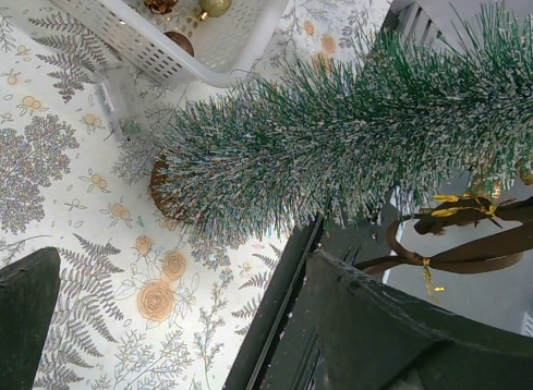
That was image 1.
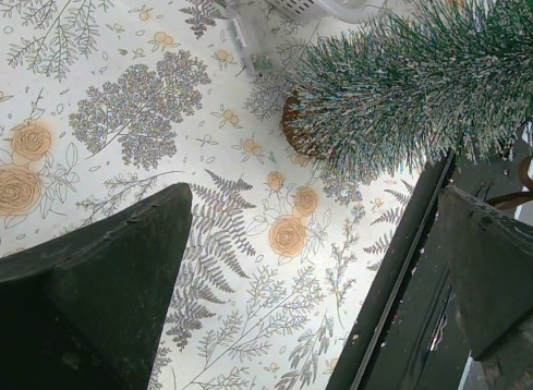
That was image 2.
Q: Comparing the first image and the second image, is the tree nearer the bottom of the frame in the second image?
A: No.
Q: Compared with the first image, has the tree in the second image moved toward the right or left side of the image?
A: Right.
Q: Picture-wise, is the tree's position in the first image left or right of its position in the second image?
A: Left.
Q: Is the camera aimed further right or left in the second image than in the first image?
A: Left.
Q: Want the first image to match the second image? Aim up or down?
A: Down.
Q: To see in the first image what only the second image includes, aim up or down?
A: Down.
